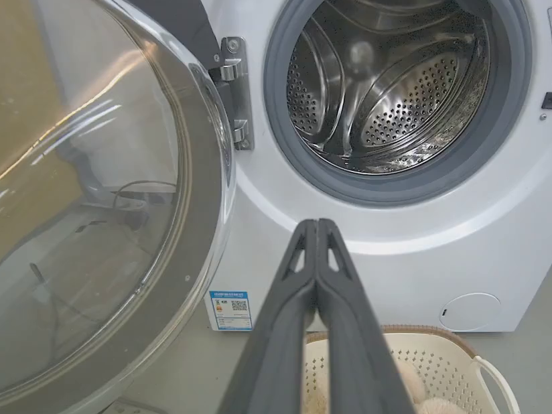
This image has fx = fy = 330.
Estimate the camera's range to the surface at (483,305).
55.3 cm
Estimate the distance between the camera and the surface at (370,147).
81.8 cm
Of the surface at (335,98) and the surface at (246,77), which lies nearer to the camera?
the surface at (246,77)
How far off is the surface at (534,242) from whoever took this picture?
46.8 cm
I want to know how far the surface at (255,130) is from the camera.
45.1 cm
Quick one: depth of the surface at (232,314)?
62.9 cm
How far would I have to move to get from the surface at (335,98) to the surface at (255,130) in a straight line?
39.5 cm
